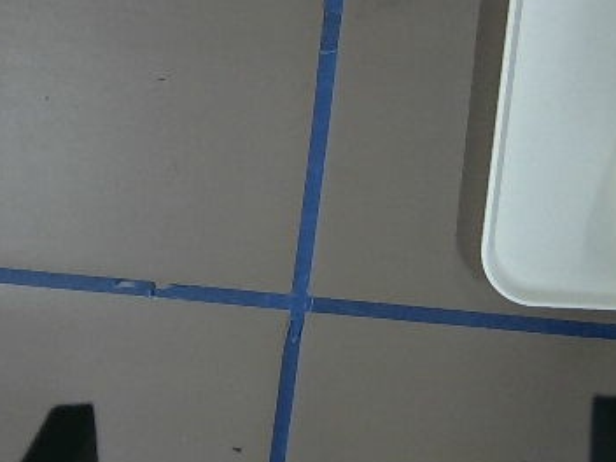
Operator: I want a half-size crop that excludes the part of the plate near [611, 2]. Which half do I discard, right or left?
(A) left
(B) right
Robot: B
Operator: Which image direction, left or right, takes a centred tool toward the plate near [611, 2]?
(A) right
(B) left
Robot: A
